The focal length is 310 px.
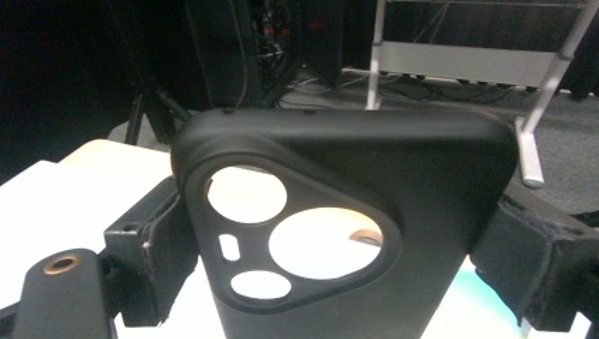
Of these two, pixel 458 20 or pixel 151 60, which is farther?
pixel 458 20

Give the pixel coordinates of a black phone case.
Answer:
[353, 212]

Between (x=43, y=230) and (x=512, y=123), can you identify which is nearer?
(x=43, y=230)

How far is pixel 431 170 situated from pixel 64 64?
1.463 m

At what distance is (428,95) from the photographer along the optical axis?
1810 mm

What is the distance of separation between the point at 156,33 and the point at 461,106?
1584 millimetres

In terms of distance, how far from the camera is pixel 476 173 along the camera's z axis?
6.9 cm

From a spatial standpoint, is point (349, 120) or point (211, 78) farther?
point (211, 78)

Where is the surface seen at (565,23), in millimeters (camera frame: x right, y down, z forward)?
(1284, -701, 1471)

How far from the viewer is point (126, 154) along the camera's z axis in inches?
21.43

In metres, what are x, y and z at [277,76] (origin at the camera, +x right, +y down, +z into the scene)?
(-0.124, -0.539, 1.800)

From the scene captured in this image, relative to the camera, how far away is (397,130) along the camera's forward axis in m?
0.065

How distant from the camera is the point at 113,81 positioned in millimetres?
1350

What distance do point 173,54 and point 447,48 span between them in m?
1.222

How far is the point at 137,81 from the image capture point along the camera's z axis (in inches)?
54.39

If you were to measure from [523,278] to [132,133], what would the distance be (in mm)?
1580

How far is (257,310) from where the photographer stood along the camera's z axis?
0.303 feet

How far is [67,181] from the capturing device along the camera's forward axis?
0.472 metres
